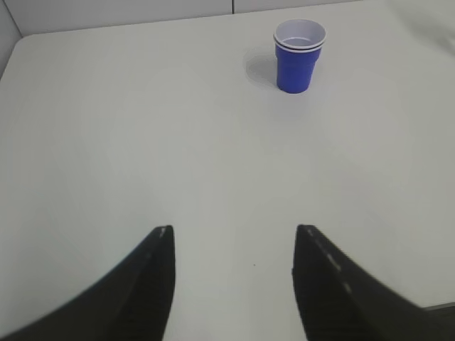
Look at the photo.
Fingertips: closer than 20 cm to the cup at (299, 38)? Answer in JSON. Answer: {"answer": false}
